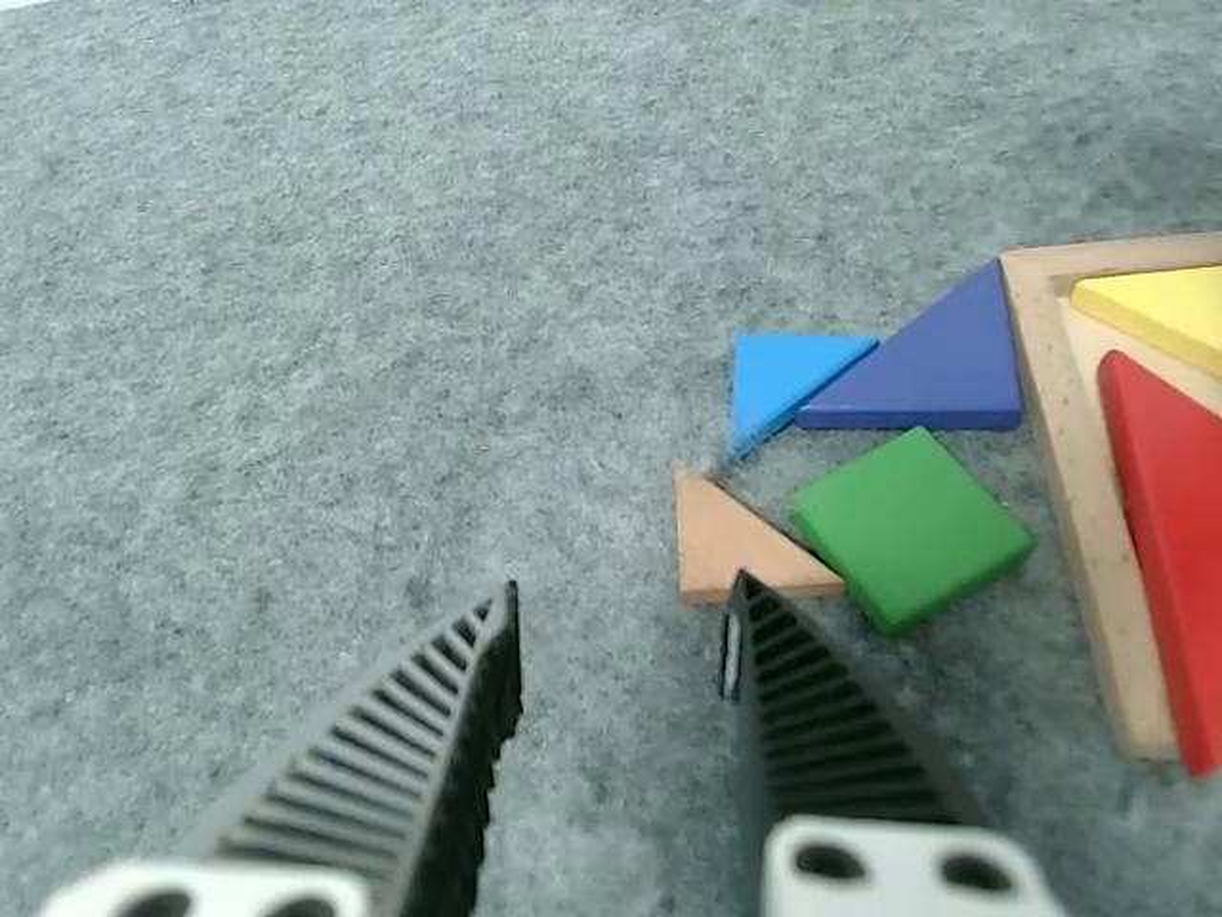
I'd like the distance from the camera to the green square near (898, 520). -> 17.1 centimetres
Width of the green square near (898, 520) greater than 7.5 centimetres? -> no
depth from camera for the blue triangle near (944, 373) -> 19.3 centimetres
